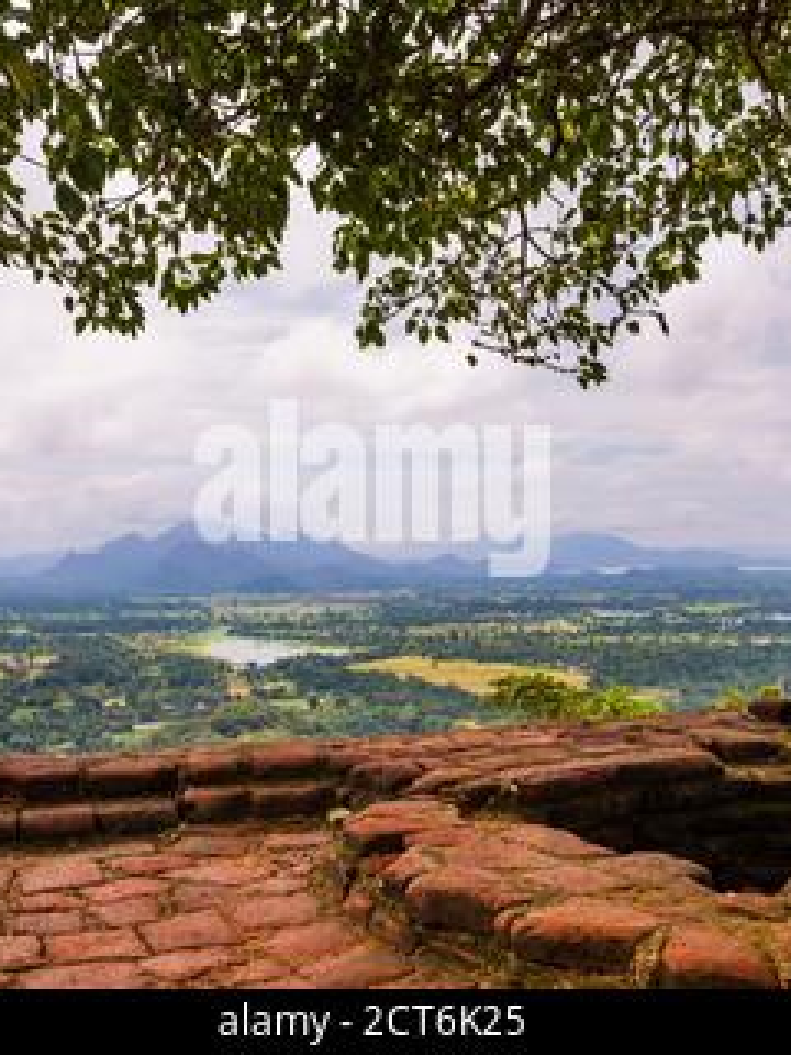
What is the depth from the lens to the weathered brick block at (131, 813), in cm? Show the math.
Edge pixels: (96, 819), (177, 813)
True span across the line of sight ~ 37.7 cm
Span in the image = sqrt((177 - 96)**2 + (819 - 813)**2) = 81 px
Focal length ~ 1130 px
Depth = focal length * true span / span in the image = 1130 * 37.7 / 81 = 525.9 cm
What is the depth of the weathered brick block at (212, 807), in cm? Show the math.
Edge pixels: (181, 805), (251, 804)
True span across the line of sight ~ 33.2 cm
Span in the image = sqrt((251 - 181)**2 + (805 - 804)**2) = 70 px
Depth = focal length * true span / span in the image = 1130 * 33.2 / 70 = 535.9 cm
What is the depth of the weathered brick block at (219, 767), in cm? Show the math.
Edge pixels: (181, 769), (248, 766)
True span across the line of sight ~ 33.0 cm
Span in the image = sqrt((248 - 181)**2 + (769 - 766)**2) = 67 px
Depth = focal length * true span / span in the image = 1130 * 33.0 / 67 = 556.6 cm
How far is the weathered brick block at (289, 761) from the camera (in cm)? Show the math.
Edge pixels: (251, 762), (328, 758)
True span across the line of sight ~ 38.8 cm
Span in the image = sqrt((328 - 251)**2 + (762 - 758)**2) = 77 px
Depth = focal length * true span / span in the image = 1130 * 38.8 / 77 = 569.4 cm
